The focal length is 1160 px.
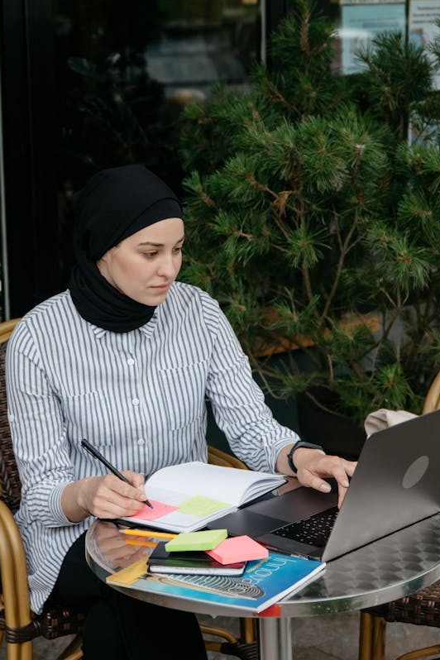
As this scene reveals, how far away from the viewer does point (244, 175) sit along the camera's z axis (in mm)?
2893

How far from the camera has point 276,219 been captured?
2996 mm

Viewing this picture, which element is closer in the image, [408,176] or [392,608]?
[392,608]

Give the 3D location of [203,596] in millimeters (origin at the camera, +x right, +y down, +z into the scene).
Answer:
(-23, 388, 1690)

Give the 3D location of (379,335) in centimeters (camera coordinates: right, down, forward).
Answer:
(45, 2, 328)

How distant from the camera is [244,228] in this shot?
2.97m

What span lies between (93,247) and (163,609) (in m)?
0.72

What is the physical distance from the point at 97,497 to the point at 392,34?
1.82 meters

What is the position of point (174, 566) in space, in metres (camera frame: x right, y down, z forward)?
(-0.07, 0.36, 1.78)

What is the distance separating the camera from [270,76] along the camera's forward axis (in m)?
3.33

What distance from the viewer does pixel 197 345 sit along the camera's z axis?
8.00 feet

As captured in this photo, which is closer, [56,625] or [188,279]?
[56,625]

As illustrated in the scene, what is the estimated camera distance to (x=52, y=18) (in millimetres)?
3403

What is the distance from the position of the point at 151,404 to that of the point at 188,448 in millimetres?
146

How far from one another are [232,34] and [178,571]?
2.59m

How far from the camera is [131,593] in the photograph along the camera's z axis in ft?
5.71

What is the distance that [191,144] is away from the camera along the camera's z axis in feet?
10.9

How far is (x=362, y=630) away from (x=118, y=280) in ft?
2.85

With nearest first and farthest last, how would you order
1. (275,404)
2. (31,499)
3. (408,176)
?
(31,499) < (408,176) < (275,404)

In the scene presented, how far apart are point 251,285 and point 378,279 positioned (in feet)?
1.12

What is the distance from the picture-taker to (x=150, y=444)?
92.8 inches

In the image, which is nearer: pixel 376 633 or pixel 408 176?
pixel 376 633

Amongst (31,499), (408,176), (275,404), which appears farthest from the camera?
(275,404)
